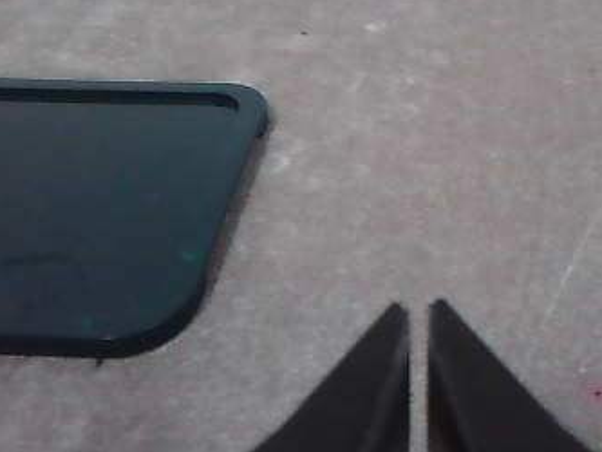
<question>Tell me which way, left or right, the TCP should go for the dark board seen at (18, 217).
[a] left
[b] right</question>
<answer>[a]</answer>
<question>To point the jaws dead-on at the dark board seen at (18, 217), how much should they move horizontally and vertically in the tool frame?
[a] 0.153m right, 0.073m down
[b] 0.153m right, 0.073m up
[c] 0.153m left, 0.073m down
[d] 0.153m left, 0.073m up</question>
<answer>[c]</answer>
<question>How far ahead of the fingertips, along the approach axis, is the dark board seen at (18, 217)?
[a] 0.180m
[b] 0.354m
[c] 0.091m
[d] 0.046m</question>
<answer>[a]</answer>
